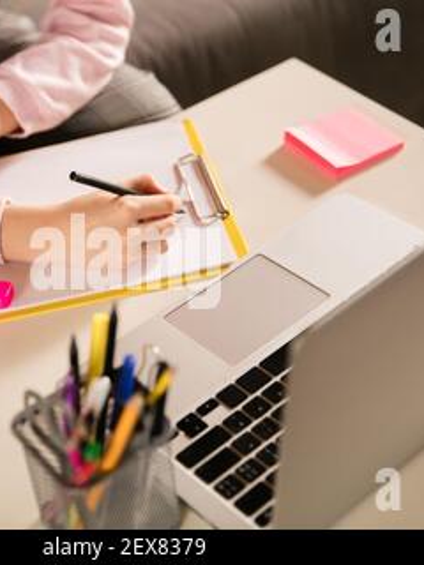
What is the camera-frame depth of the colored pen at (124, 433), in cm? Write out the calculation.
Opposite edges: (140, 393), (104, 473)
Physical size across the view ~ 4.9 cm
Apparent size = sqrt((140 - 104)**2 + (473 - 393)**2) = 88 px
Focal length ~ 850 px
Depth = focal length * physical size / apparent size = 850 * 4.9 / 88 = 47.3 cm
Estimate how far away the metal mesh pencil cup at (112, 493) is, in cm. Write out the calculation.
Opposite edges: (11, 431), (171, 431)
Physical size across the view ~ 9.9 cm
Apparent size = 171 - 11 = 160 px
Depth = focal length * physical size / apparent size = 850 * 9.9 / 160 = 52.6 cm
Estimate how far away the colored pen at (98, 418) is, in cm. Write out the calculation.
Opposite edges: (102, 376), (90, 462)
Physical size across the view ~ 5.1 cm
Apparent size = sqrt((102 - 90)**2 + (462 - 376)**2) = 87 px
Depth = focal length * physical size / apparent size = 850 * 5.1 / 87 = 49.8 cm
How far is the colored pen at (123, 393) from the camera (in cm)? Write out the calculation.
Opposite edges: (130, 354), (114, 423)
Physical size across the view ~ 4.3 cm
Apparent size = sqrt((130 - 114)**2 + (423 - 354)**2) = 71 px
Depth = focal length * physical size / apparent size = 850 * 4.3 / 71 = 51.5 cm
